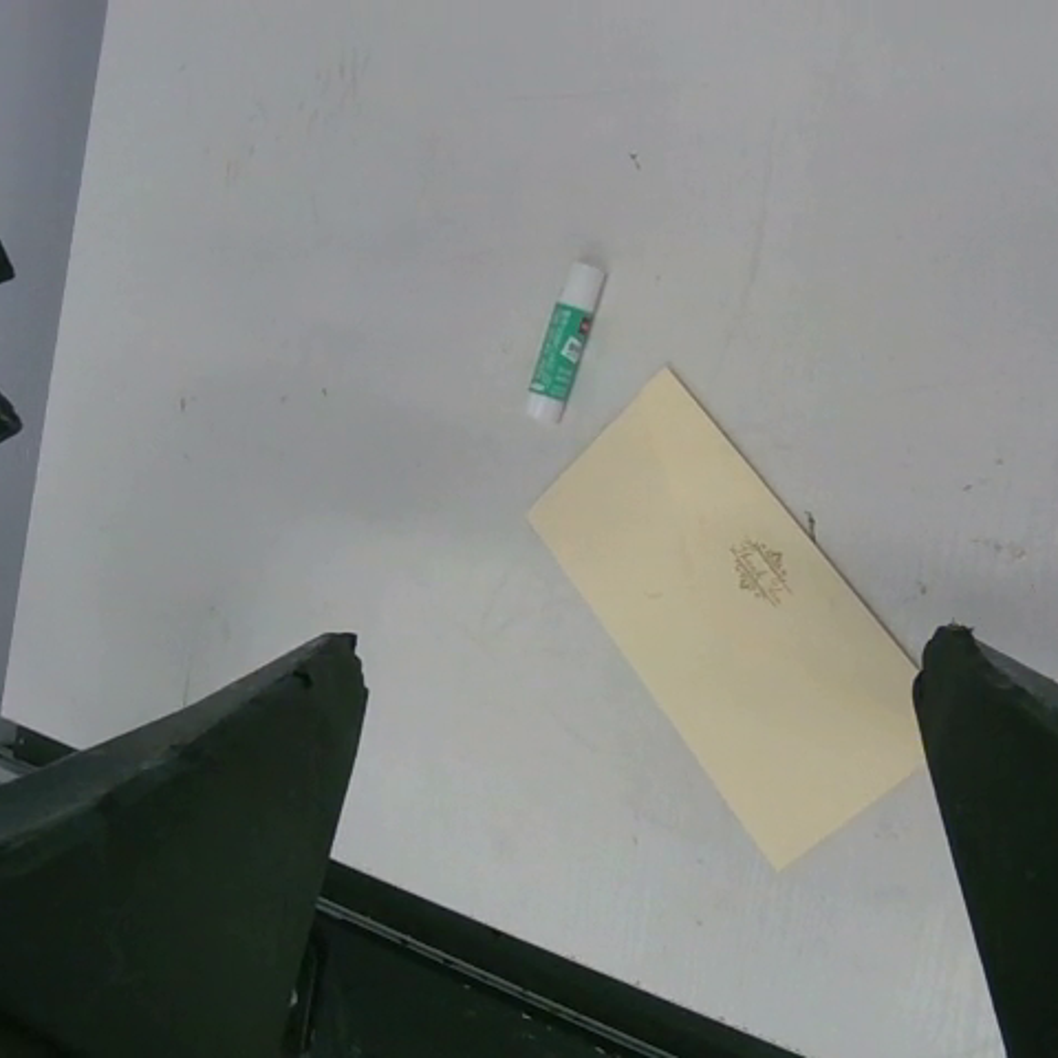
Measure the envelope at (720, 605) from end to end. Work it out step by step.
True size ≈ 21.8 cm
Edge pixels: (595, 442), (871, 802)
Size in pixels = √((871 - 595)² + (802 - 442)²) = 454 px
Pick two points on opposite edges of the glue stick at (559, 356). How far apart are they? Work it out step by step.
True size ≈ 8.4 cm
Edge pixels: (539, 420), (588, 265)
Size in pixels = √((588 - 539)² + (420 - 265)²) = 163 px
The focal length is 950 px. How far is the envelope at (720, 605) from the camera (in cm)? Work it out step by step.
Distance = focal length × true size / size in pixels = 950 × 21.8 / 454 = 45.6 cm
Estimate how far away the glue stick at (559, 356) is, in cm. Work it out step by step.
Distance = focal length × true size / size in pixels = 950 × 8.4 / 163 = 49.0 cm
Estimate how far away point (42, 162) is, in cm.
72.8
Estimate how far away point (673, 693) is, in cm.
46.0
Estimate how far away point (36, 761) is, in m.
0.713
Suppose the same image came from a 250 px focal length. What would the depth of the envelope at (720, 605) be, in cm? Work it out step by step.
Distance = focal length × true size / size in pixels = 250 × 21.8 / 454 = 12.0 cm
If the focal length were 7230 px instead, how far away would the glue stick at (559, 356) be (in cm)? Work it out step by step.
Distance = focal length × true size / size in pixels = 7230 × 8.4 / 163 = 372.6 cm
